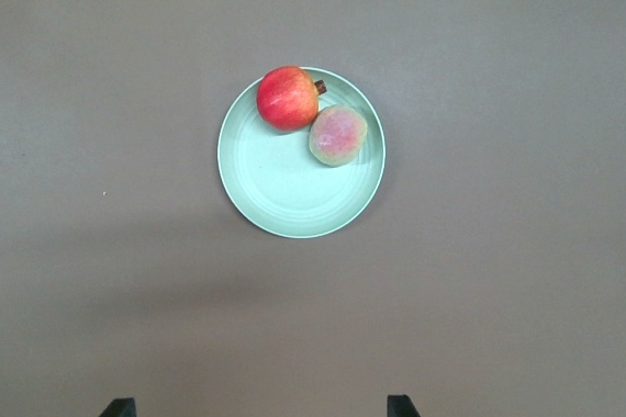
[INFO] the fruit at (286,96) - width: 8 cm.
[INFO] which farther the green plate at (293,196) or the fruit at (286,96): The green plate.
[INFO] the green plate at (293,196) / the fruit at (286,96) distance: 14 cm.
